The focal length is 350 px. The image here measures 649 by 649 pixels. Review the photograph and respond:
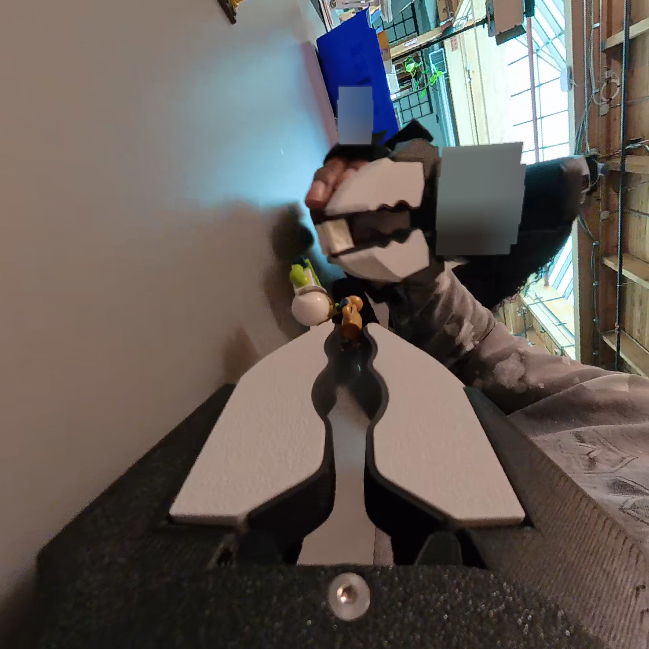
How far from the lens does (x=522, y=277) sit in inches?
30.62

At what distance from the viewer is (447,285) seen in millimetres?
383

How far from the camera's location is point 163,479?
70mm

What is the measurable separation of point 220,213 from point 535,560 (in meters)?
0.18

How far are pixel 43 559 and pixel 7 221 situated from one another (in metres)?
0.07

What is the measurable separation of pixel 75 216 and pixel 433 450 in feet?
0.37

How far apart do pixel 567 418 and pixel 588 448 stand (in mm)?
57

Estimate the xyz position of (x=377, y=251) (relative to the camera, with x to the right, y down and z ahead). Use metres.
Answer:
(0.032, -0.040, 0.200)

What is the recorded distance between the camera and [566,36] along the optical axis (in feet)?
13.37

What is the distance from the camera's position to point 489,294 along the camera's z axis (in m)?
0.91

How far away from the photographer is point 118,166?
128 millimetres

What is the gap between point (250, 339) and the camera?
17.6cm

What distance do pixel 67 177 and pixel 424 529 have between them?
127 millimetres

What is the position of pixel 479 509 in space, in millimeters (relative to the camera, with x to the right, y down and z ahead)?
(29, 34, 60)

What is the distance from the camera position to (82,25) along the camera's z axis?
0.430ft

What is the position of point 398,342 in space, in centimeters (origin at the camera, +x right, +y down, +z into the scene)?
(2.5, 0.6, 11.2)

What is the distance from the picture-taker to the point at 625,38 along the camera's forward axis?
3355 millimetres

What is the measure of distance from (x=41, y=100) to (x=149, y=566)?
0.12m
